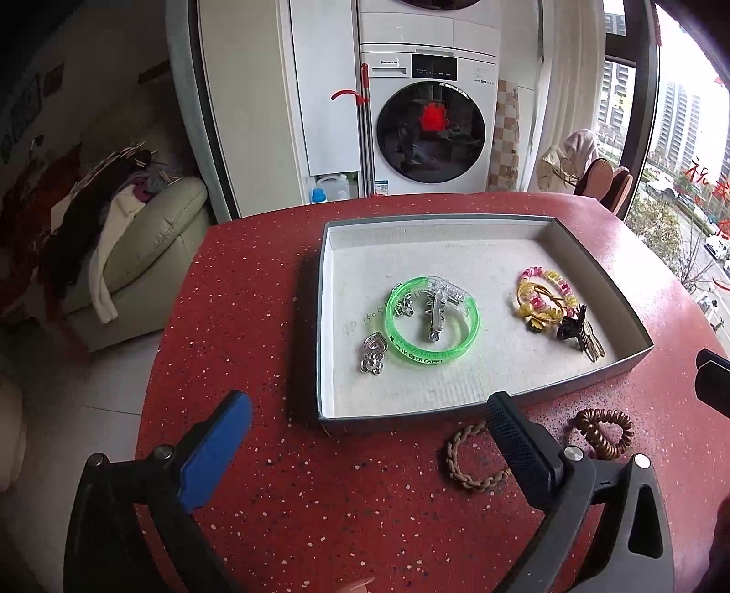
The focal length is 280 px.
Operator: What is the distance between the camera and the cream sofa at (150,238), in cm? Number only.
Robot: 59.3
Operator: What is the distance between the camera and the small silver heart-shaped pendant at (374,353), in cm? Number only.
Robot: 20.5
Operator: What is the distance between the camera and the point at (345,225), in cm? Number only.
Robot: 28.9
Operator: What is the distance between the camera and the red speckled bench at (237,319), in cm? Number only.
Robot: 25.1
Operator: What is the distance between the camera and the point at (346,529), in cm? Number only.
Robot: 13.1
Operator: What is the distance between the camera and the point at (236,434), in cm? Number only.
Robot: 9.0
